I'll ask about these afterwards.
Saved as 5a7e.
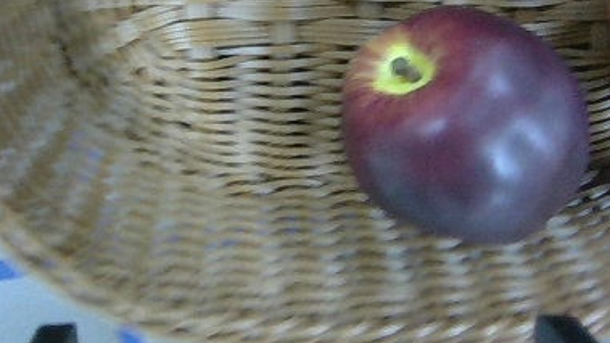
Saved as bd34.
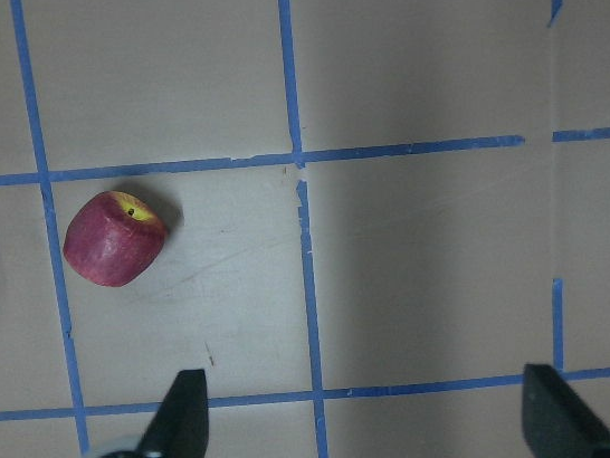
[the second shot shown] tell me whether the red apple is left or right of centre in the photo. left
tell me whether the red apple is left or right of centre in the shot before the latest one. right
